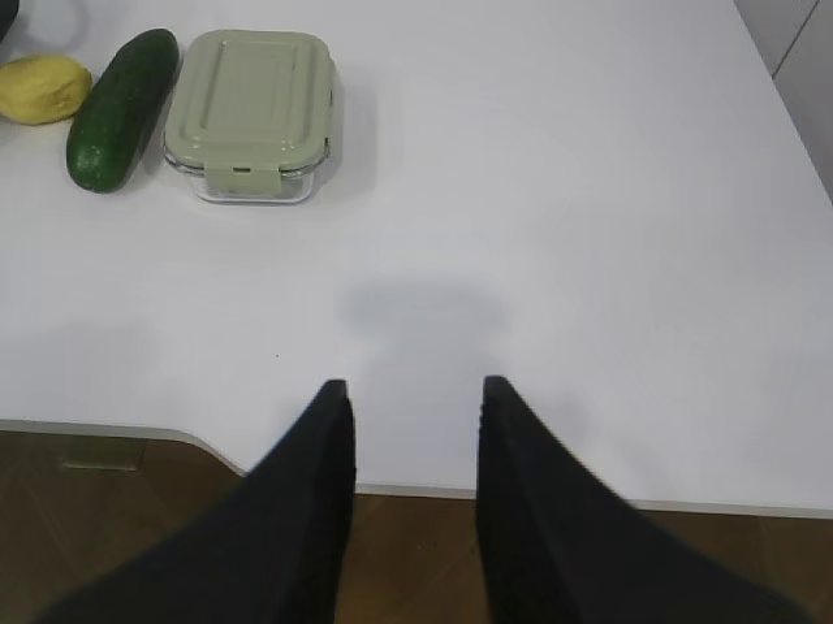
(1) Does this frame include the lunch box?
Solution: Yes
